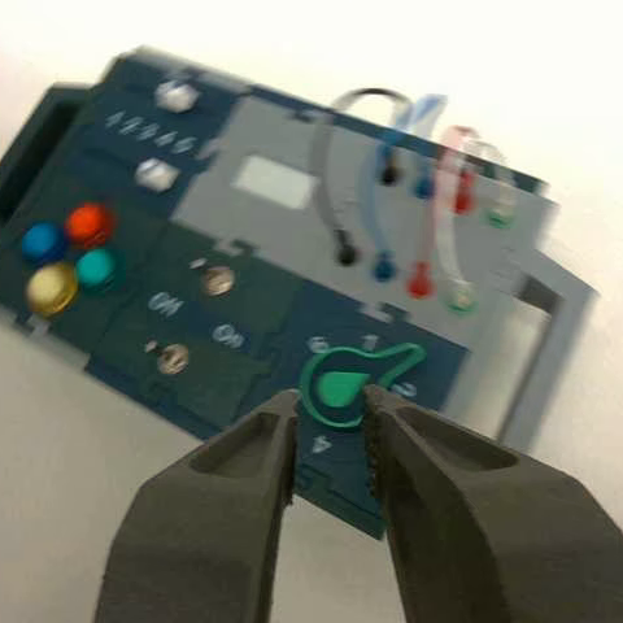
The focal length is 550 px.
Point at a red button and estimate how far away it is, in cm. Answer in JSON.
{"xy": [90, 223], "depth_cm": 34.9}
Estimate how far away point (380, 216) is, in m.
0.324
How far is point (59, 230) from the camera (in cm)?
36.1
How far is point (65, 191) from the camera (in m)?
0.371
